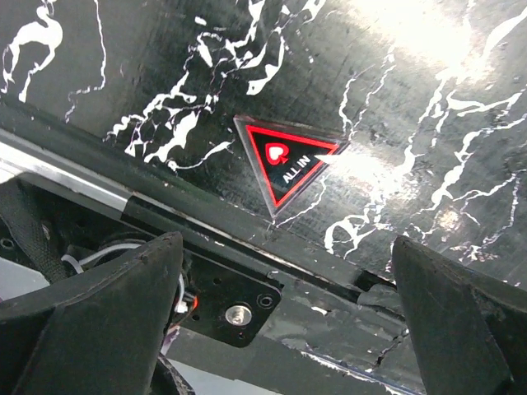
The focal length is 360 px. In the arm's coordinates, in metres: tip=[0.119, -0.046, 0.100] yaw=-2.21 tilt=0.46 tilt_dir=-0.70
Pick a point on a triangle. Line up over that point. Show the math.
Triangle: pixel (288, 148)
Spot straight below the gripper: (283, 176)
Offset right in the picture ~ 0.004 m
Offset up in the picture ~ 0.018 m
Picture right, in the arm's axes = (cos(yaw), sin(yaw)) = (cos(-2.21), sin(-2.21)) = (-0.597, -0.803)
Picture up, in the arm's axes = (-sin(yaw), cos(yaw)) = (0.803, -0.597)
Move = offset right * picture right + offset up * picture up = 0.004 * (-0.597, -0.803) + 0.018 * (0.803, -0.597) = (0.012, -0.014) m
Goal = tip + move = (0.119, -0.046) + (0.012, -0.014) = (0.131, -0.060) m
Length of the move = sqrt(0.012**2 + (-0.014)**2) = 0.018 m
Lined up before the move (within 0.02 m)? 0.018 < 0.02, so yes
